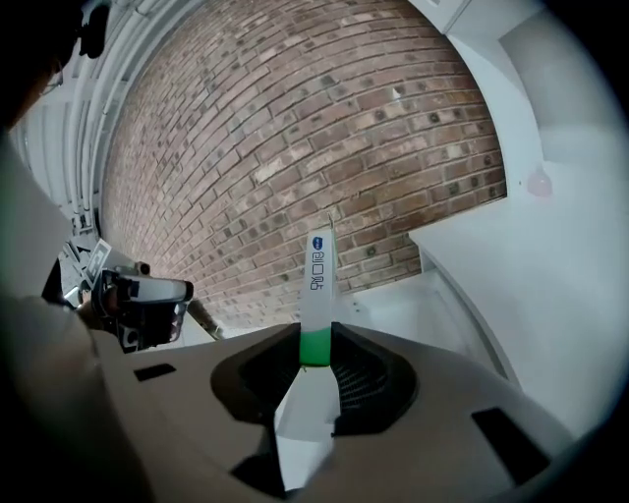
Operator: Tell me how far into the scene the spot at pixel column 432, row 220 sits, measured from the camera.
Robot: approximately 43.1 cm
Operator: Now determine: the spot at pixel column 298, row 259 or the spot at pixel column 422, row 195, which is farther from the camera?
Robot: the spot at pixel column 298, row 259
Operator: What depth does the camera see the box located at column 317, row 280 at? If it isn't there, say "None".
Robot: approximately 11.5 cm
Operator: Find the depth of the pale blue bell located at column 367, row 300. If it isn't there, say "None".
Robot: None
